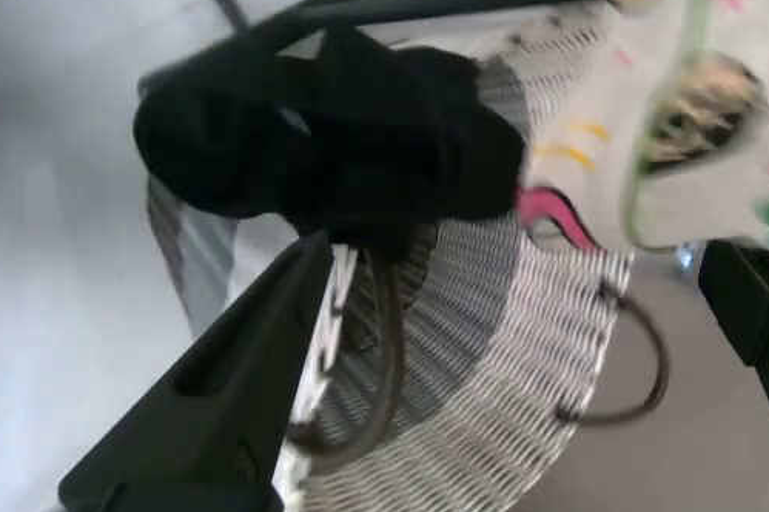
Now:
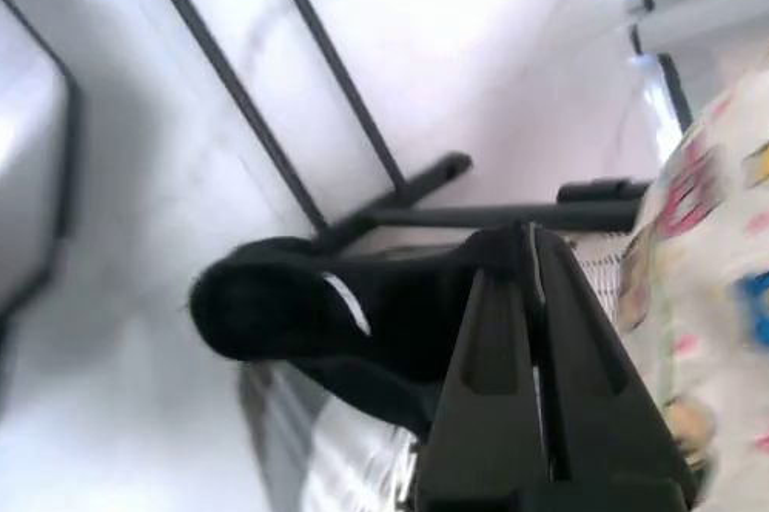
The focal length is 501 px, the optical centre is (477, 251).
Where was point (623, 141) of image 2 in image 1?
out of view
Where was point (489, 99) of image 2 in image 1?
out of view
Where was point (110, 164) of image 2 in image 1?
out of view
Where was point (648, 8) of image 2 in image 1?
out of view
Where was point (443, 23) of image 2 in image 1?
out of view
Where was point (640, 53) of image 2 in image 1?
out of view
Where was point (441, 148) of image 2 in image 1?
out of view
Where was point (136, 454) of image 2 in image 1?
[14, 283]
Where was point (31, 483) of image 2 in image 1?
out of view
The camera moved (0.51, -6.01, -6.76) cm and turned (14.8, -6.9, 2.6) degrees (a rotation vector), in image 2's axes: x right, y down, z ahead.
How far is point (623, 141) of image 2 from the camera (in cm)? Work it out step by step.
In image 1: out of view, so can't triangulate
Depth by eye ≈ 108.7 cm
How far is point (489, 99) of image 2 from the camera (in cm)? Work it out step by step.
In image 1: out of view, so can't triangulate
Depth by eye ≈ 88.0 cm
